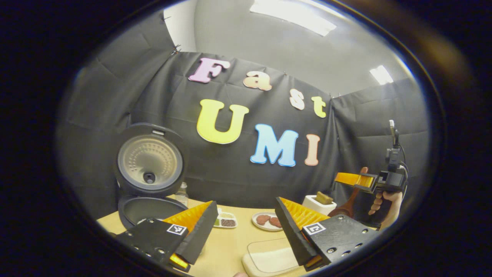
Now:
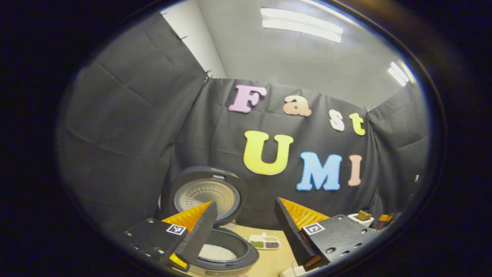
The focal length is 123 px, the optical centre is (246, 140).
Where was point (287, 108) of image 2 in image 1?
[247, 82]
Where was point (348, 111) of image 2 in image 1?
[311, 94]
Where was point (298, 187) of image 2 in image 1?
[252, 159]
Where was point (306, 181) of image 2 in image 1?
[260, 154]
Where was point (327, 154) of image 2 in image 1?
[283, 129]
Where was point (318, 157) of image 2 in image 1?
[273, 131]
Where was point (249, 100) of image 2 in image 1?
[210, 72]
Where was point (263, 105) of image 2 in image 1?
[224, 77]
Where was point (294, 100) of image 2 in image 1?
[256, 75]
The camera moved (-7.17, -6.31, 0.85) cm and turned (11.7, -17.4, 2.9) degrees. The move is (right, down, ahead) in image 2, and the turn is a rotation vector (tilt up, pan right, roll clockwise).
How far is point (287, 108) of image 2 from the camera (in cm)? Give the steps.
Same point in image 1: (247, 82)
Lens distortion: too large to triangulate
Estimated depth ≈ 101.4 cm
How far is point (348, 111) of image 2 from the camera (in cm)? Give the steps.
Same point in image 1: (311, 94)
Lens distortion: too large to triangulate
Estimated depth ≈ 90.1 cm
